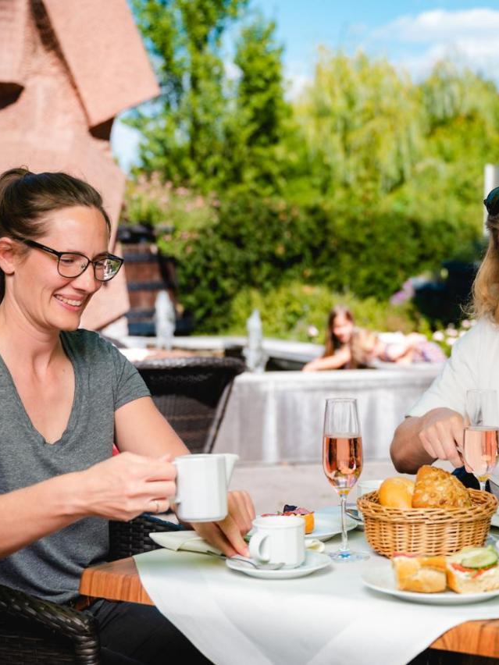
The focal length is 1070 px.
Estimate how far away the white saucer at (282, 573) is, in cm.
195.2
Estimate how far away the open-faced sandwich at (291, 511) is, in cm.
232.2
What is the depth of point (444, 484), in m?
2.107
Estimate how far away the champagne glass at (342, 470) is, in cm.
213.7
